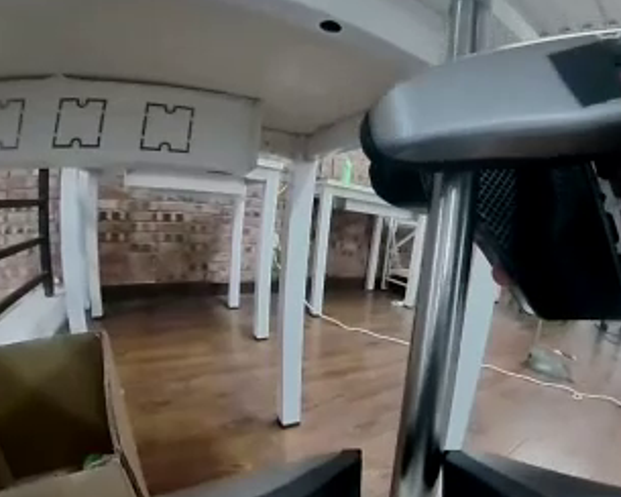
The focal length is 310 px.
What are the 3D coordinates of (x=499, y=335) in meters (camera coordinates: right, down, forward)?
(1.091, 0.485, 1.505)

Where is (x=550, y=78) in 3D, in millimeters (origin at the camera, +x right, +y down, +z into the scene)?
(69, -58, 73)

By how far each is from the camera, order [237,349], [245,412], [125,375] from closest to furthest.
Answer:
1. [245,412]
2. [125,375]
3. [237,349]

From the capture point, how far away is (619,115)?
0.211 ft

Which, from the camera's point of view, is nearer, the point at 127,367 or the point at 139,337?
the point at 127,367

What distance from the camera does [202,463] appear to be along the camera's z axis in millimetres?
601

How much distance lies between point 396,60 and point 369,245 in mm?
2283

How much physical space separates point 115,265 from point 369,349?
149.4cm

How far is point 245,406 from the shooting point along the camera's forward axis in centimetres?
83.4

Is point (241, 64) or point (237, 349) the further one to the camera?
point (237, 349)

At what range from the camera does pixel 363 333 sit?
1467 mm

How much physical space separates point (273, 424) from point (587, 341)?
2048mm

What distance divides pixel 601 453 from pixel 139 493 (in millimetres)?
1092

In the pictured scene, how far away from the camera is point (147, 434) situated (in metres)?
0.69

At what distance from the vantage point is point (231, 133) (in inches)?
19.62

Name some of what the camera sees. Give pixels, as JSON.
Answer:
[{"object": "handle", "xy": [428, 304]}, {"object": "open cardboard box", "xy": [21, 445]}]

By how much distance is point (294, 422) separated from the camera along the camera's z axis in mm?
747

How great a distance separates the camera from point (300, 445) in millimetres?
669
